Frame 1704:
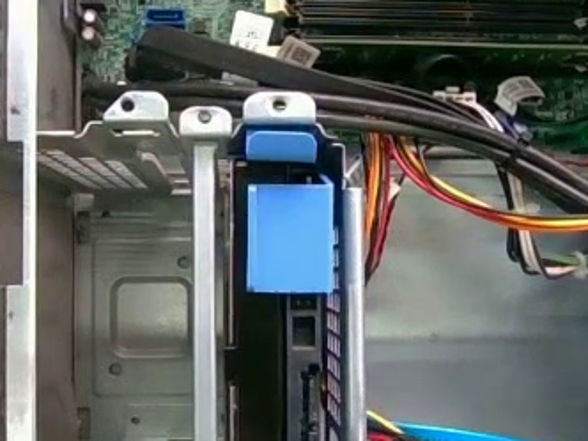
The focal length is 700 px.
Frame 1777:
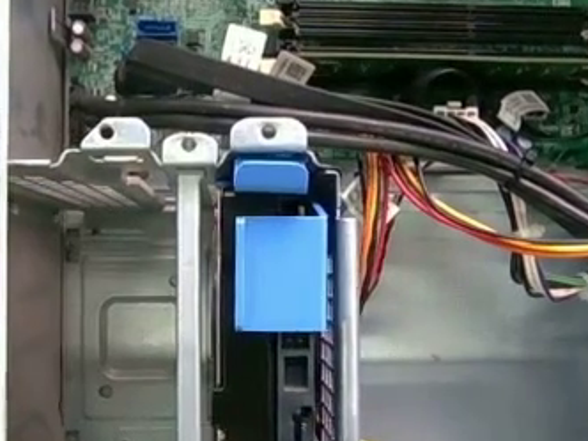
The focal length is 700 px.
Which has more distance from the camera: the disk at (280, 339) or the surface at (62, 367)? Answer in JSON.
{"result": "surface at (62, 367)"}

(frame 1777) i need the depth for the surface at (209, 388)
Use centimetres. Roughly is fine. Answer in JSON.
{"result_cm": 16}

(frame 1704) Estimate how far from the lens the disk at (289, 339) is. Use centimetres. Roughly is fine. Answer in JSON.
{"result_cm": 17}

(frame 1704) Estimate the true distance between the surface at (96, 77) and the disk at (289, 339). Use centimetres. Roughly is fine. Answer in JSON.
{"result_cm": 18}

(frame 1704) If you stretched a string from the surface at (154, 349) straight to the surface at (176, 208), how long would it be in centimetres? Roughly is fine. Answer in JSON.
{"result_cm": 7}

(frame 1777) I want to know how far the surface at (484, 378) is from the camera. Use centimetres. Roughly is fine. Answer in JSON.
{"result_cm": 32}

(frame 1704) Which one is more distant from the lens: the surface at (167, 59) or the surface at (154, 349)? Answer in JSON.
{"result": "surface at (154, 349)"}

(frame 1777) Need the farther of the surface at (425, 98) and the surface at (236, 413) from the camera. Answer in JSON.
{"result": "surface at (425, 98)"}

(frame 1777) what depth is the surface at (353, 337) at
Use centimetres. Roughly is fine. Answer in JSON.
{"result_cm": 17}

